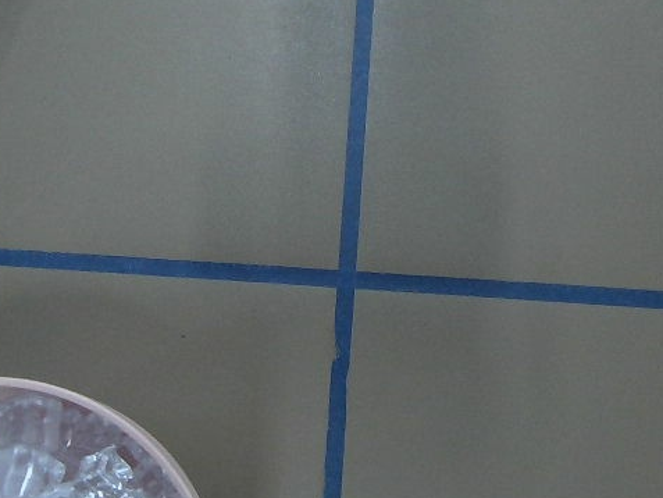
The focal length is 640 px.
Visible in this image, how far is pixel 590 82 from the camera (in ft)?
1.254

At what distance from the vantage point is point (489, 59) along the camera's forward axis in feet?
1.256

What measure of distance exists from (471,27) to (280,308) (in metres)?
0.198

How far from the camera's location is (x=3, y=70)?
37.6cm

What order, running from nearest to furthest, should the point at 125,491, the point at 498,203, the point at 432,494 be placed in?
the point at 125,491 → the point at 432,494 → the point at 498,203

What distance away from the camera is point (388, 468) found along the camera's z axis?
0.350 meters

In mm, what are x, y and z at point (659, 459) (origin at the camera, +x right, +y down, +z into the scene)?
(177, 114, 354)

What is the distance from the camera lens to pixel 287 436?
1.151 feet

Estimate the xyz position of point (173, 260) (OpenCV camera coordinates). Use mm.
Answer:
(-91, 7, 363)

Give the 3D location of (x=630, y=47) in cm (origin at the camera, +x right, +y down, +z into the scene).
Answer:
(17.2, -11.6, 38.5)

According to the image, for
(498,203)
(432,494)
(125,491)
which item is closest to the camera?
(125,491)

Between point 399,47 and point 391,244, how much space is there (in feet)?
0.380

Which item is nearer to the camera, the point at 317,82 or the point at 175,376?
the point at 175,376

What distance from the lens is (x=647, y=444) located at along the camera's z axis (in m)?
0.355

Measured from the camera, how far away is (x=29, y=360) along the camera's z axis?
0.353 m

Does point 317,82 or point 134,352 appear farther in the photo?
point 317,82

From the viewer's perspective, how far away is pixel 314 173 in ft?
1.219

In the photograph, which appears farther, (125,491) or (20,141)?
(20,141)

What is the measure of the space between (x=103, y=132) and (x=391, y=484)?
0.259 metres

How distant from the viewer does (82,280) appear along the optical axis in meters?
0.360

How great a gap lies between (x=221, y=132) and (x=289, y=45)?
66 mm

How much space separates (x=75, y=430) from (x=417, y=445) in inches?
7.04

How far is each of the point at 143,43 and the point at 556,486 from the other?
34.3 cm
